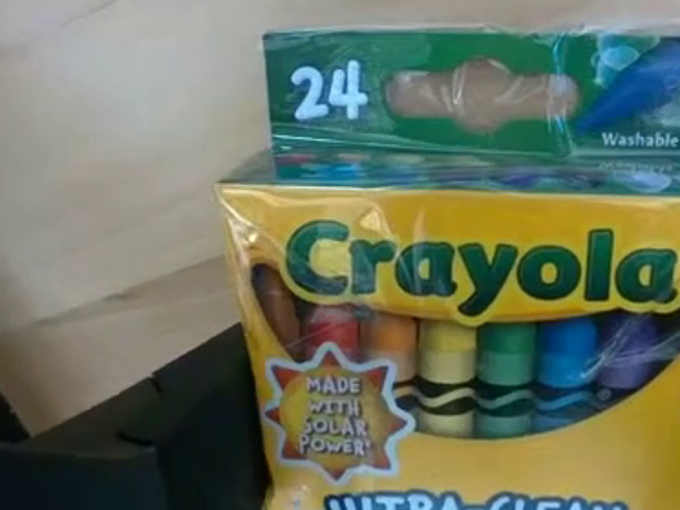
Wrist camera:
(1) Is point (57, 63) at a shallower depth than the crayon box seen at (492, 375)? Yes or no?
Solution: No.
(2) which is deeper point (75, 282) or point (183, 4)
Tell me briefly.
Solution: The more distant is point (75, 282).
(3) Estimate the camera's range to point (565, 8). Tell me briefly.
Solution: Close to 79 mm.
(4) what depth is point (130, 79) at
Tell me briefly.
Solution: Looks like 100 mm.
